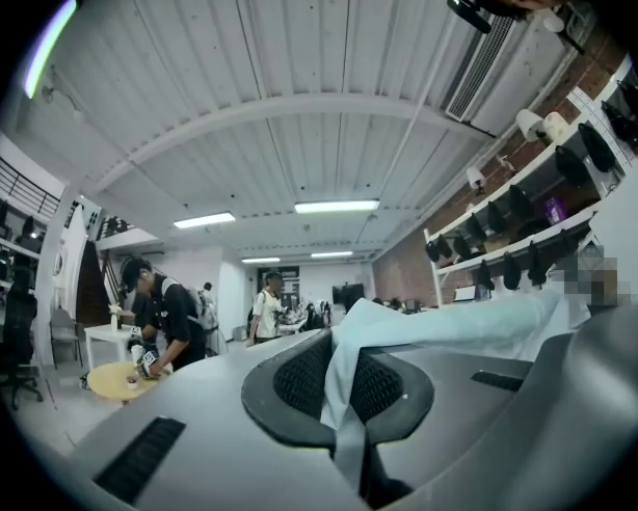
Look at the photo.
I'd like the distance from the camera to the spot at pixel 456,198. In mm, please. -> 1759
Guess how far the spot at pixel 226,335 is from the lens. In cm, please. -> 376.8
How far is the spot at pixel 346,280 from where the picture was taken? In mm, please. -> 5129
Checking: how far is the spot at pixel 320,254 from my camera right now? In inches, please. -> 178.4
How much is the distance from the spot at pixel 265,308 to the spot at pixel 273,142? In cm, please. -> 191.0
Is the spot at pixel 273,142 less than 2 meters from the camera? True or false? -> true
